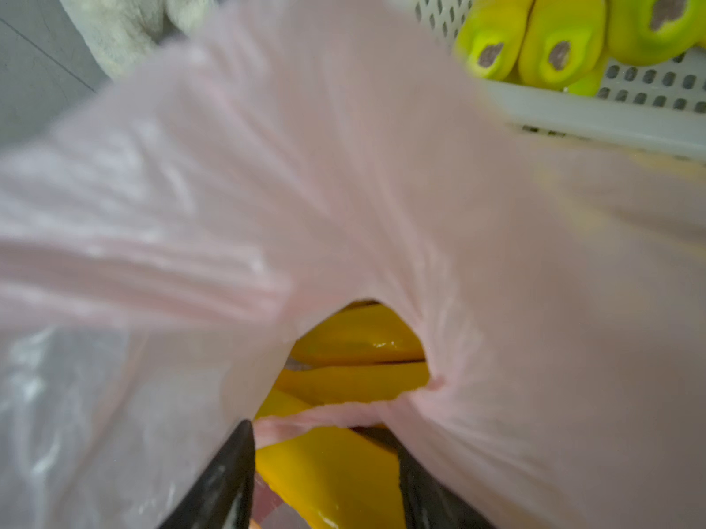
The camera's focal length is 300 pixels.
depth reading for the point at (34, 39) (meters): 0.332
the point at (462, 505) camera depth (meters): 0.063
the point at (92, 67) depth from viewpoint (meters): 0.387
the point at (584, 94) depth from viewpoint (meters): 0.127
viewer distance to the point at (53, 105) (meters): 0.361
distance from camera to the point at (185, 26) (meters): 0.318
